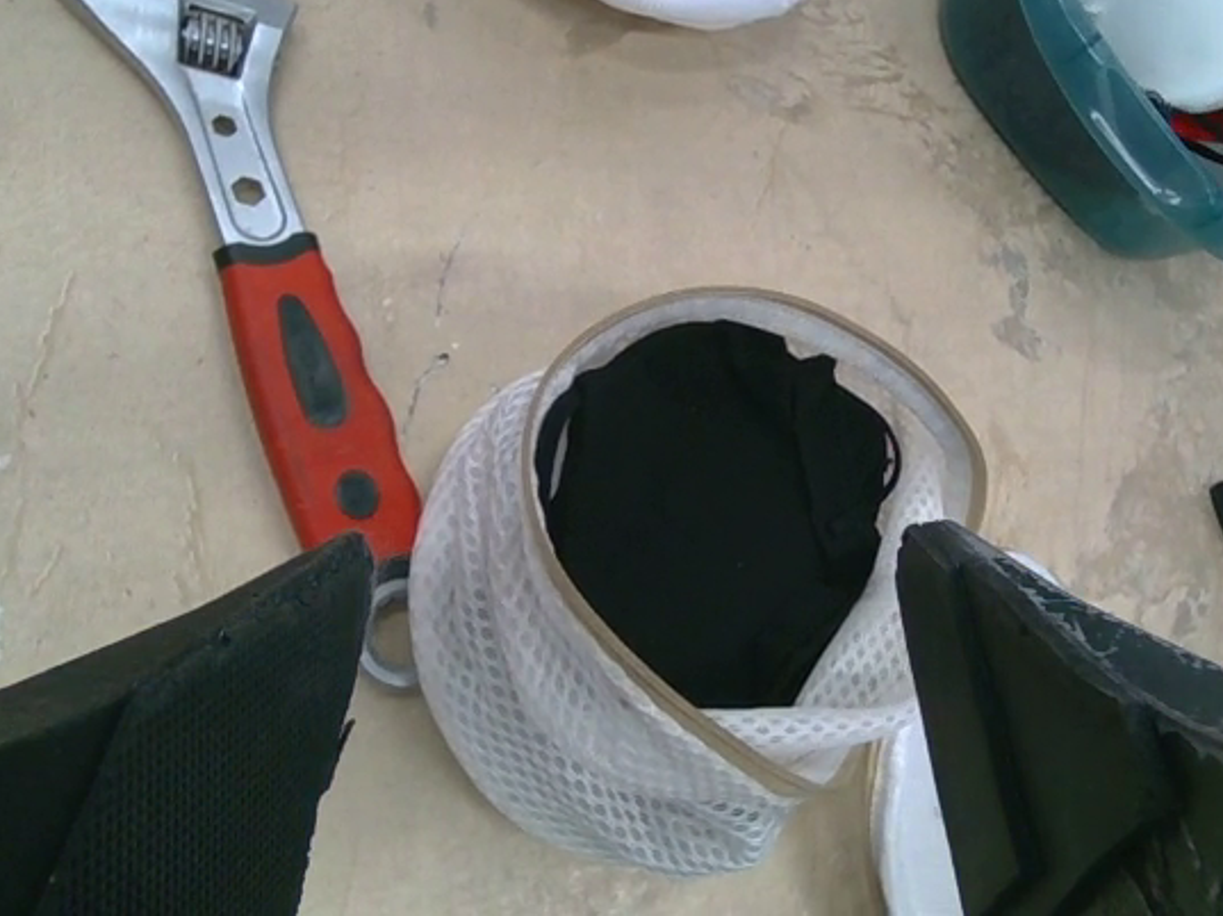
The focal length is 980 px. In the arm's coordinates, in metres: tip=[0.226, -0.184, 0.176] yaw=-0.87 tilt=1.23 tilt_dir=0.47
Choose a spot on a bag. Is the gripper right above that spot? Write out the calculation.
Bag: at (657, 784)
Going straight down, the gripper lands at: (367, 623)
Offset right in the picture ≈ 0.055 m
Offset up in the picture ≈ -0.041 m
Picture right, in the arm's axes = (cos(yaw), sin(yaw)) = (cos(-0.87), sin(-0.87)) = (0.645, -0.764)
Picture up, in the arm's axes = (-sin(yaw), cos(yaw)) = (0.764, 0.645)
Move = offset right × picture right + offset up × picture up = 0.055 × (0.645, -0.764) + (-0.041) × (0.764, 0.645) = (0.004, -0.068) m
Target = tip + move = (0.226, -0.184) + (0.004, -0.068) = (0.230, -0.252) m
Length of the move = √(0.004² + (-0.068)²) = 0.068 m
Lined up (within 0.02 m)? 0.068 ≥ 0.02, so no
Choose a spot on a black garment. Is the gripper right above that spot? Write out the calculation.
Black garment: at (718, 488)
Going straight down, the gripper lands at: (367, 623)
Offset right in the picture ≈ 0.087 m
Offset up in the picture ≈ 0.041 m
Picture right, in the arm's axes = (cos(yaw), sin(yaw)) = (cos(-0.87), sin(-0.87)) = (0.645, -0.764)
Picture up, in the arm's axes = (-sin(yaw), cos(yaw)) = (0.764, 0.645)
Move = offset right × picture right + offset up × picture up = 0.087 × (0.645, -0.764) + 0.041 × (0.764, 0.645) = (0.087, -0.040) m
Target = tip + move = (0.226, -0.184) + (0.087, -0.040) = (0.313, -0.224) m
Length of the move = √(0.087² + (-0.040)²) = 0.096 m
Lined up (within 0.02 m)? 0.096 ≥ 0.02, so no
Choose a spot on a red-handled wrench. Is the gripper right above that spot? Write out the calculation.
Red-handled wrench: at (194, 26)
Going straight down, the gripper lands at: (367, 623)
Offset right in the picture ≈ -0.073 m
Offset up in the picture ≈ 0.165 m
Picture right, in the arm's axes = (cos(yaw), sin(yaw)) = (cos(-0.87), sin(-0.87)) = (0.645, -0.764)
Picture up, in the arm's axes = (-sin(yaw), cos(yaw)) = (0.764, 0.645)
Move = offset right × picture right + offset up × picture up = -0.073 × (0.645, -0.764) + 0.165 × (0.764, 0.645) = (0.079, 0.162) m
Target = tip + move = (0.226, -0.184) + (0.079, 0.162) = (0.305, -0.022) m
Length of the move = √(0.079² + 0.162²) = 0.180 m
Lined up (within 0.02 m)? 0.180 ≥ 0.02, so no
